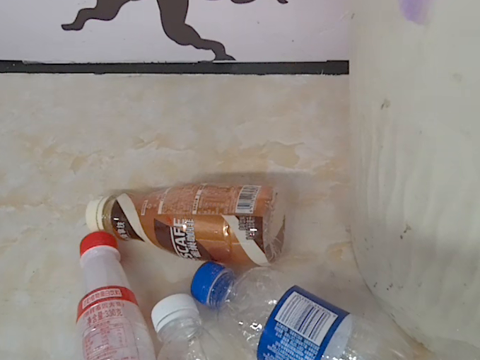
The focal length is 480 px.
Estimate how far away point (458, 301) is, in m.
0.259
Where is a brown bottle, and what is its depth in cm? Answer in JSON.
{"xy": [219, 223], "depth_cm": 34.3}
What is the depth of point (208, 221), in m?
0.346
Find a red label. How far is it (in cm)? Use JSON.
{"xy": [111, 293], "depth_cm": 33.9}
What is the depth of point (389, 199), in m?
0.247
